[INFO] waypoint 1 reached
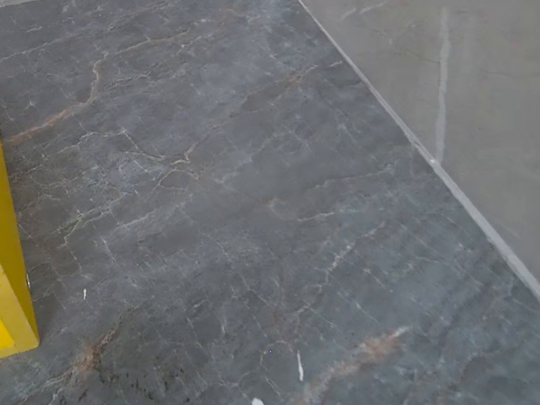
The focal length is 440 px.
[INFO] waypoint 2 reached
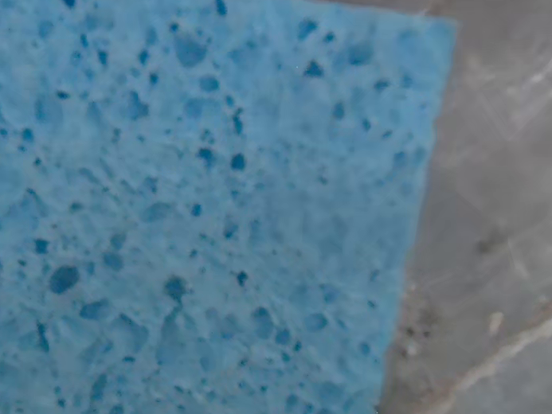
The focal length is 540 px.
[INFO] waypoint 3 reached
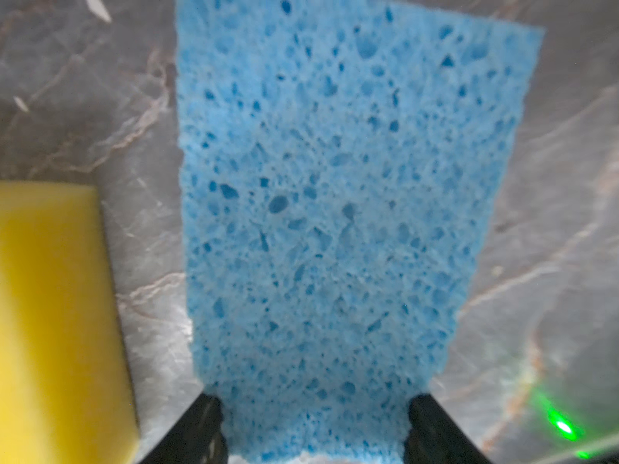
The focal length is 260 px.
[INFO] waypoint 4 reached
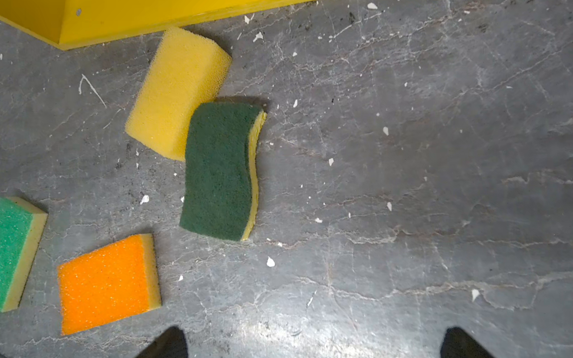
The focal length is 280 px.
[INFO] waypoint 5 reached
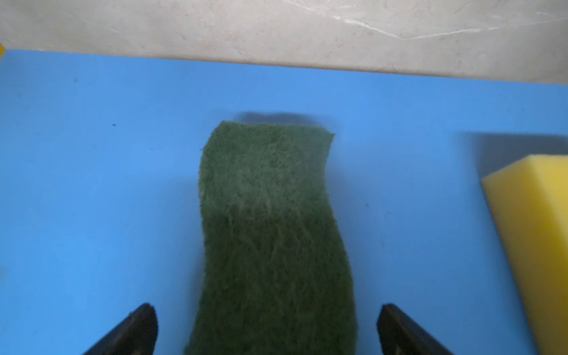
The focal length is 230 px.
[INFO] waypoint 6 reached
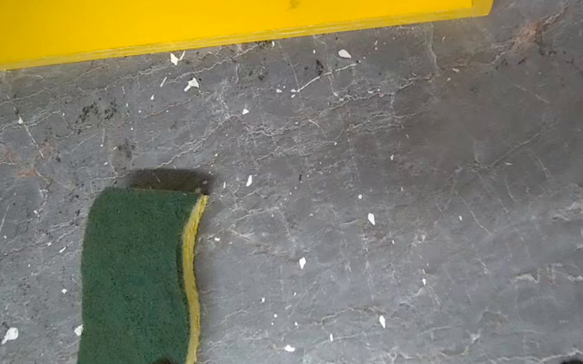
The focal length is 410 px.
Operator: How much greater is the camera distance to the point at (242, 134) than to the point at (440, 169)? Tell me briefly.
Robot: 47 mm behind.
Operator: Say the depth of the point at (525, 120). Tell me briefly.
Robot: Depth: 226 mm.
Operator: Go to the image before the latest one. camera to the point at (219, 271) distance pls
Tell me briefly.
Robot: 101 mm, roughly.
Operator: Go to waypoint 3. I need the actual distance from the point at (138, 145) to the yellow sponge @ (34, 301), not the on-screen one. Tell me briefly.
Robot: It's about 43 mm.
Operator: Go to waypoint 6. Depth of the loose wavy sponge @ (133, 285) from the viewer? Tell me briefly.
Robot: Roughly 270 mm from the viewpoint.
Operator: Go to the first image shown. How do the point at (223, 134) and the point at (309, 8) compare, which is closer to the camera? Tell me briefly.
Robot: That's the point at (223, 134).
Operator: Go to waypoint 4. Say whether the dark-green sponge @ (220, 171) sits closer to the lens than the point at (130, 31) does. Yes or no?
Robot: Yes
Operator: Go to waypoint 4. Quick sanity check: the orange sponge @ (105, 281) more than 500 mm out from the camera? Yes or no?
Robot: No
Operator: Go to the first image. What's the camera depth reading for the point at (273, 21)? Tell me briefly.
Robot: Maybe 430 mm.
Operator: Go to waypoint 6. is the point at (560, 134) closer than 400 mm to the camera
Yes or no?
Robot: Yes
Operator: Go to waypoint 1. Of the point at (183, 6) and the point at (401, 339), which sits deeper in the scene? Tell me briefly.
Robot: The point at (183, 6), by depth.
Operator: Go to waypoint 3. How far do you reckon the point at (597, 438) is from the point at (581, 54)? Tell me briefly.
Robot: Around 149 mm.
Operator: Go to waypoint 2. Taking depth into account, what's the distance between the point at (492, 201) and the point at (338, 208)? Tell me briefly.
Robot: 39 mm
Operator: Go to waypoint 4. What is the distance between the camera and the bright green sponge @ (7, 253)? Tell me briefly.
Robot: Its depth is about 372 mm.
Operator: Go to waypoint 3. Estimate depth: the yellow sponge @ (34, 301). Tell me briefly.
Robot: 62 mm.
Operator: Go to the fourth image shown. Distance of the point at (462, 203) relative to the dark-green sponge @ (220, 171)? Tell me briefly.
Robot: The distance is about 194 mm.
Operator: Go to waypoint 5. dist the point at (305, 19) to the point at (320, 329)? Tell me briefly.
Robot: Looks like 330 mm.
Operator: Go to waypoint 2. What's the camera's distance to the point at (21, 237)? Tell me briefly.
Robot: The camera is 74 mm from the point at (21, 237).
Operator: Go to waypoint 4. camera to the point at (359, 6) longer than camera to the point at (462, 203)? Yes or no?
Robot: Yes
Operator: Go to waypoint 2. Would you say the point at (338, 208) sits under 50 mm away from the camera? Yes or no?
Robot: No
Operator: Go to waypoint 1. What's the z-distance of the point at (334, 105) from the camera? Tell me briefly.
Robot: That's 382 mm.
